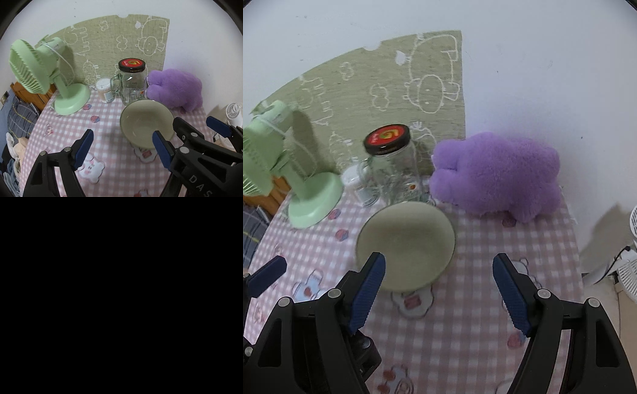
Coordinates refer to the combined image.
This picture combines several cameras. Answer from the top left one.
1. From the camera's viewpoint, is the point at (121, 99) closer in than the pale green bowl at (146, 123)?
nope
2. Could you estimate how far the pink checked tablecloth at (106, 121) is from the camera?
approx. 27.8 centimetres
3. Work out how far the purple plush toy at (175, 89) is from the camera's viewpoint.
approx. 25.1 centimetres
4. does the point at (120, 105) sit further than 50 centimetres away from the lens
nope
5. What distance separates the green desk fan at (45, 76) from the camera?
approx. 16.1 centimetres
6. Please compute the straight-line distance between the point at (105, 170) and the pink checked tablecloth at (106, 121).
approx. 14.6 centimetres
